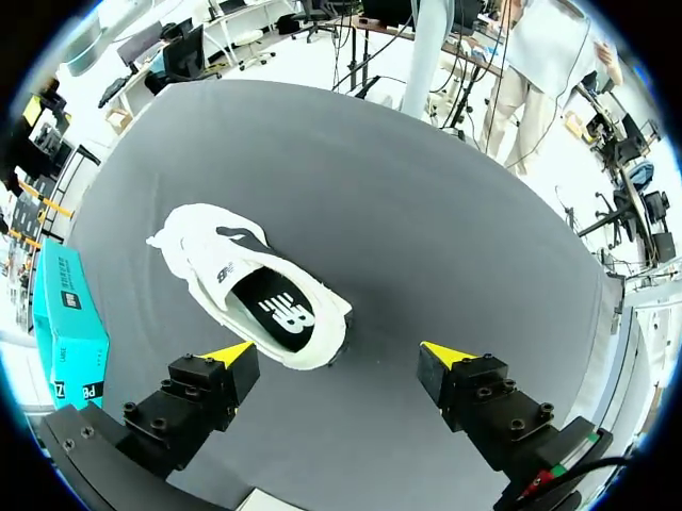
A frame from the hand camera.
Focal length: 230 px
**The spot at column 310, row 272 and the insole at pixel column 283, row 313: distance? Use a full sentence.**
distance from the spot at column 310, row 272 to the insole at pixel column 283, row 313 is roughly 6.8 cm

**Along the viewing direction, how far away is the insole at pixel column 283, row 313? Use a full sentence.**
Measured from the camera, the insole at pixel column 283, row 313 is 22.1 cm away.

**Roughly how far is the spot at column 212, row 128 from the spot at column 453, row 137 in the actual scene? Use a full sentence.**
From the spot at column 212, row 128 to the spot at column 453, row 137 it is 47.5 cm.

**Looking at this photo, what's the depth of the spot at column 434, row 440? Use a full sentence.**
Measured from the camera, the spot at column 434, row 440 is 20.8 cm away.

